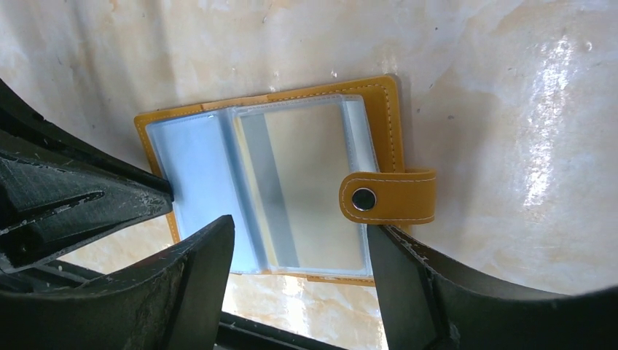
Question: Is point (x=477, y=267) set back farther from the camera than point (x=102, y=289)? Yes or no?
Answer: yes

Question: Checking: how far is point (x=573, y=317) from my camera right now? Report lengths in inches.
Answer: 1.6 in

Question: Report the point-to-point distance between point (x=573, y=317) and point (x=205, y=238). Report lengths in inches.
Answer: 3.8 in

